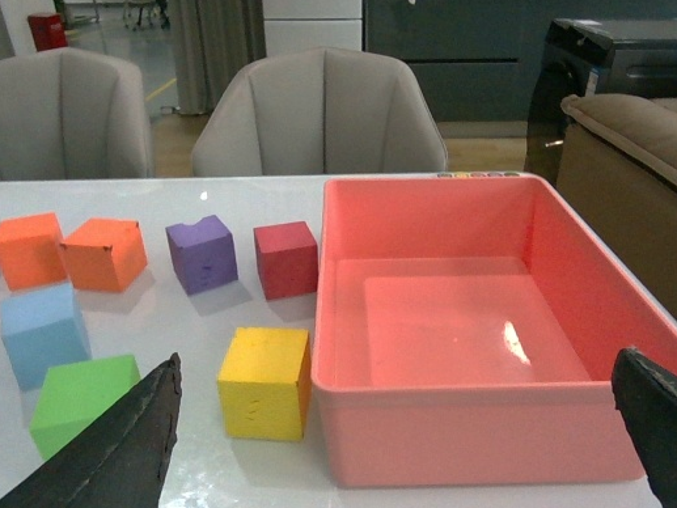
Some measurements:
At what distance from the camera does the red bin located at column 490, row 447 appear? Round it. Approximately 13 inches.
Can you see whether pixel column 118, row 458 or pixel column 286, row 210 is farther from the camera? Pixel column 286, row 210.
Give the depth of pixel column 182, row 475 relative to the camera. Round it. Approximately 15 inches.
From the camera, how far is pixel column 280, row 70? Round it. Approximately 41 inches.
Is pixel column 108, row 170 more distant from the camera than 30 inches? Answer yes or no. Yes.
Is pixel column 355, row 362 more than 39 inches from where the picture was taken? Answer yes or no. No.
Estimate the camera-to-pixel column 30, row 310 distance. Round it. Approximately 18 inches.
